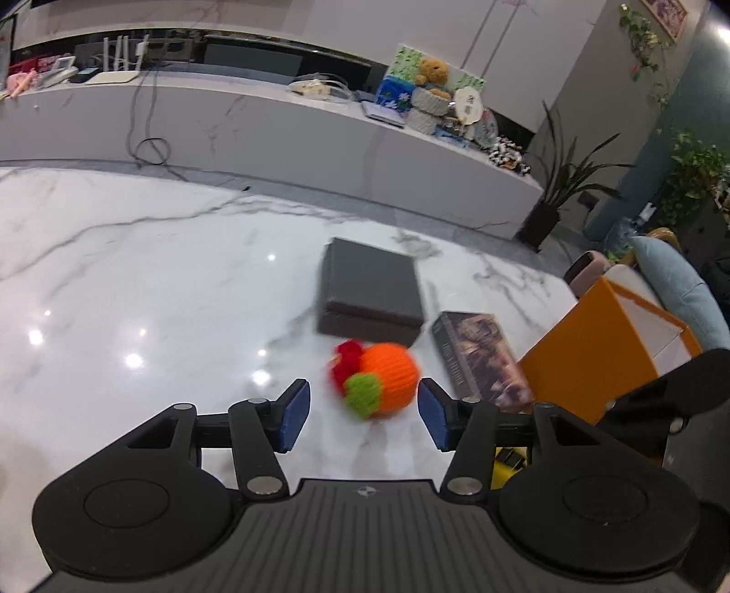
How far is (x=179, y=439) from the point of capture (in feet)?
0.244

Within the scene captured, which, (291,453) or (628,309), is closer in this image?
(291,453)

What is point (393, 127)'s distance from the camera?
106.6 cm

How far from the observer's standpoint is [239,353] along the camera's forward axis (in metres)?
0.204

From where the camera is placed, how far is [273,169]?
1.096 m

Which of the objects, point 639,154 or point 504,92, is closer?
point 504,92

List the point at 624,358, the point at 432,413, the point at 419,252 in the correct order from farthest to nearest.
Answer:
the point at 419,252 → the point at 624,358 → the point at 432,413

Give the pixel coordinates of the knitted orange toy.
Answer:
(381, 383)

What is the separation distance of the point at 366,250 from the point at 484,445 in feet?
0.677

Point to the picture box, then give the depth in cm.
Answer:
[479, 361], 23.9 cm

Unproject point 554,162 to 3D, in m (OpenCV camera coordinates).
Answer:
(0.863, -0.670, 1.301)

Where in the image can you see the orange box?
(589,361)

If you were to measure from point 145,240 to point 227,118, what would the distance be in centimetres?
92.8

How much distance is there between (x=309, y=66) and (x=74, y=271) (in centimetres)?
128.4

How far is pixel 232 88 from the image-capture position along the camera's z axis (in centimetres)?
90.1

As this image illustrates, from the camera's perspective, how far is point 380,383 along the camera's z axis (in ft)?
0.597

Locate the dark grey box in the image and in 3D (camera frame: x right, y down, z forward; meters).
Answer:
(372,290), at (0.004, -0.012, 0.236)

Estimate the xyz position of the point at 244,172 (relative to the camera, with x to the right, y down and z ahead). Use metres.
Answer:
(-0.431, -0.475, 1.085)

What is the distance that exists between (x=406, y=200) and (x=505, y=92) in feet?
2.239

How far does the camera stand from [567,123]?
1.252 m

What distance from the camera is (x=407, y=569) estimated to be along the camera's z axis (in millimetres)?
40
